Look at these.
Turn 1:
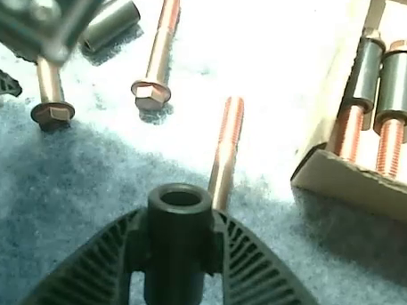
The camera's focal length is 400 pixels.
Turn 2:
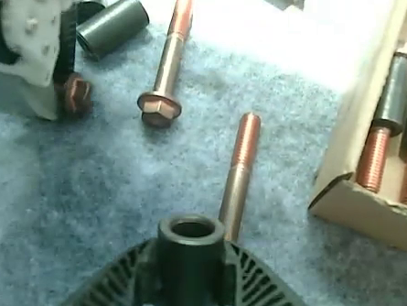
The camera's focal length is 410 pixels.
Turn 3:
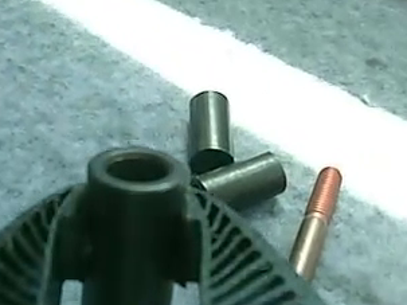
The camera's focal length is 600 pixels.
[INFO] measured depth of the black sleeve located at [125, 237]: 11 cm
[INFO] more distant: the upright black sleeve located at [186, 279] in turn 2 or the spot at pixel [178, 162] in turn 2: The spot at pixel [178, 162] in turn 2
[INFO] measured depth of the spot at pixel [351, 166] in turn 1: 15 cm
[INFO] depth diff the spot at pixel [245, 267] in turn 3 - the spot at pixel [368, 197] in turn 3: -15 cm
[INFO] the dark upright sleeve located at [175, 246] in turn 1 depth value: 11 cm
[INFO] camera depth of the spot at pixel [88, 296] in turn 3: 12 cm
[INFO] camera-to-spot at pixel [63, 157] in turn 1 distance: 19 cm
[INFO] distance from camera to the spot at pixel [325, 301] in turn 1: 17 cm
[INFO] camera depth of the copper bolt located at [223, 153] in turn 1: 19 cm
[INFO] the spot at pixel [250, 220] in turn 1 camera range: 19 cm
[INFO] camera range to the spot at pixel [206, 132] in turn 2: 19 cm
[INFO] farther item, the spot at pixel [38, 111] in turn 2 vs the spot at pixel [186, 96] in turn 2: The spot at pixel [186, 96] in turn 2
